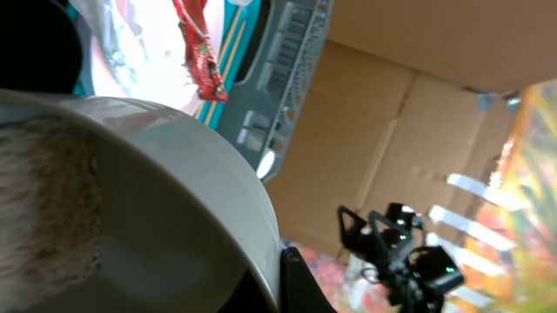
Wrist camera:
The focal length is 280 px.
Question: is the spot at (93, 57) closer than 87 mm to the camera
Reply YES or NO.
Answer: NO

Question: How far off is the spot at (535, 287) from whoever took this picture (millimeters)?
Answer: 1111

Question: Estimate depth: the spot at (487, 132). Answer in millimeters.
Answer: 1095

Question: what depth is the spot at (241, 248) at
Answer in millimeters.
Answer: 62

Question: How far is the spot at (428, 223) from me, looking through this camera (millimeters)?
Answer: 1114

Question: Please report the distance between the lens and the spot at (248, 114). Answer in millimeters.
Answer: 471

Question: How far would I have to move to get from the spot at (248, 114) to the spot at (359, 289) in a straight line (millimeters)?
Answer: 986

